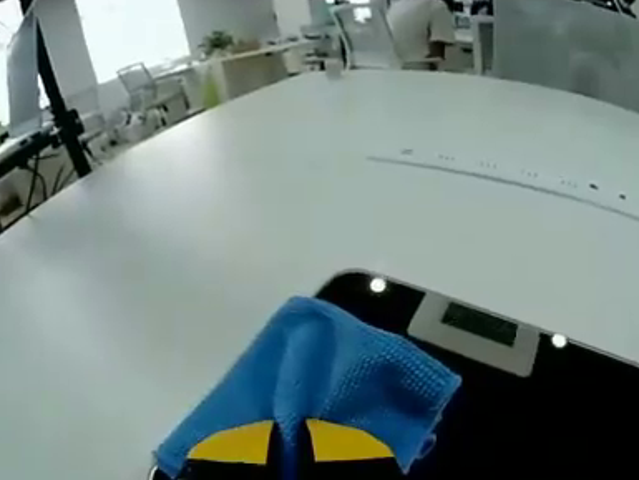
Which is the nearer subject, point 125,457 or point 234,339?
point 125,457

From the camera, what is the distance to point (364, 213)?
26.3 centimetres

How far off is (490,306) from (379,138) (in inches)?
10.80

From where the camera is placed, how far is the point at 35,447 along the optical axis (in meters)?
0.115

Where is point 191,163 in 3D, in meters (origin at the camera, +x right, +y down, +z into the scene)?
(-0.161, -0.100, 0.420)

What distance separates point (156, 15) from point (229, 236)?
17.315 feet

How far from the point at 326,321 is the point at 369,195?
16.9 centimetres

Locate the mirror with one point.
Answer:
(550, 432)

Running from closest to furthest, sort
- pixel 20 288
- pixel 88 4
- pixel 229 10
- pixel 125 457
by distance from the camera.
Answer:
1. pixel 125 457
2. pixel 20 288
3. pixel 88 4
4. pixel 229 10

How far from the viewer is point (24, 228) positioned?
0.369 m

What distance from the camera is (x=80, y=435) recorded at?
0.125m

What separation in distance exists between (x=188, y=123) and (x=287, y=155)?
1.164 ft

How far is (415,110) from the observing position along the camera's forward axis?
0.492 m

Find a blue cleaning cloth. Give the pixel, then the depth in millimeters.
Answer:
(326, 374), 120 millimeters

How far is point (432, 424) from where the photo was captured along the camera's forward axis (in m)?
0.100

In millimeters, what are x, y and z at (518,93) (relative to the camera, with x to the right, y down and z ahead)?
(412, -298, 584)

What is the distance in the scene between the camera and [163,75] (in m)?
3.404

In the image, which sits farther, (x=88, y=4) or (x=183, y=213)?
(x=88, y=4)

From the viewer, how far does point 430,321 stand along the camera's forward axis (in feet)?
0.539
